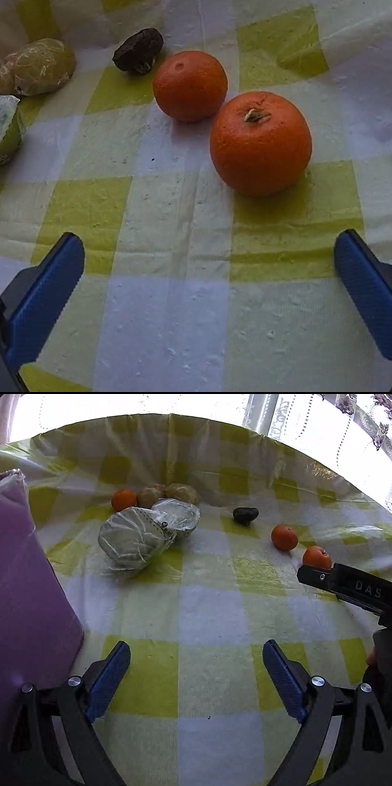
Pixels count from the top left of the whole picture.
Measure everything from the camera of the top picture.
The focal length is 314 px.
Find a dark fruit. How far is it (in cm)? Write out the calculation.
Pixel: (138, 51)
Opposite edges: (122, 71), (160, 32)
Size in the image = √((160 - 122)² + (71 - 32)²) = 54 px
Physical size ≈ 3.9 cm
Distance from the camera = focal length · physical size / size in the image = 314 · 3.9 / 54 = 22.7 cm
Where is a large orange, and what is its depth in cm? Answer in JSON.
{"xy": [261, 143], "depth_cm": 11.8}
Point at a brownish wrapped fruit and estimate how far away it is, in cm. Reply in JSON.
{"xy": [37, 68], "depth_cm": 23.3}
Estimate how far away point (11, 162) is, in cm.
20.9
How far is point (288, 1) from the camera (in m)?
0.193
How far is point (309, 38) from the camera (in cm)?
17.5
